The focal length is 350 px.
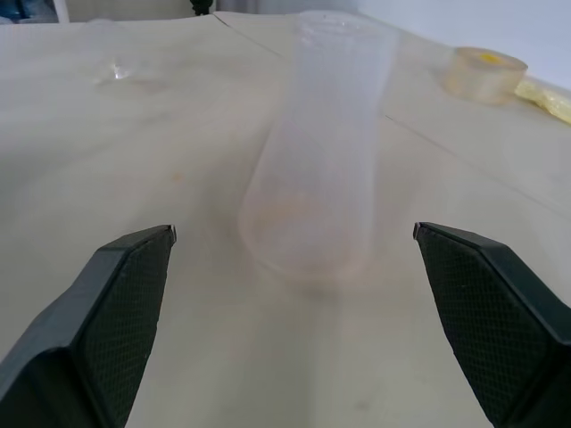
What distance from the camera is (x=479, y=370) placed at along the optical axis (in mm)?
72

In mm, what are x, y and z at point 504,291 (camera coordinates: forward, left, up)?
(65, -42, -14)

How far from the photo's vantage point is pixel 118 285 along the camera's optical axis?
66 mm

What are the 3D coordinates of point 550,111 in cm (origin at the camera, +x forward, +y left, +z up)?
(47.9, -37.1, 14.2)

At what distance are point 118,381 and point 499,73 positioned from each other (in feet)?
1.762

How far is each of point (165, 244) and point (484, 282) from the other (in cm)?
7.6

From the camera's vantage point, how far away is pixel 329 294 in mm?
198

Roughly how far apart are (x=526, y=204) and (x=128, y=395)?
0.338m

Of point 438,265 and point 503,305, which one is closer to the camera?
point 503,305

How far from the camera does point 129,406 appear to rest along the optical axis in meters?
0.071

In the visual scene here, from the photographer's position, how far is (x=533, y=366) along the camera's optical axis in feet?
0.192

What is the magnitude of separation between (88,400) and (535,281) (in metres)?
0.083

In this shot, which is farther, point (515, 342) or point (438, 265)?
point (438, 265)

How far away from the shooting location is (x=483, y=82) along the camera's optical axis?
18.22 inches

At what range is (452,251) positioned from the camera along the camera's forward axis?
83 mm

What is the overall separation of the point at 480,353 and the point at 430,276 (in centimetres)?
2.8

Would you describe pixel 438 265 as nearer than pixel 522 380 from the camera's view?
No

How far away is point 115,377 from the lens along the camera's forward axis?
0.211ft

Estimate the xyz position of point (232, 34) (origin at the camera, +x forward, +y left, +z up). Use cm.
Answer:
(56.0, 7.8, 28.9)

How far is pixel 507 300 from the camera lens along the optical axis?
0.065 meters
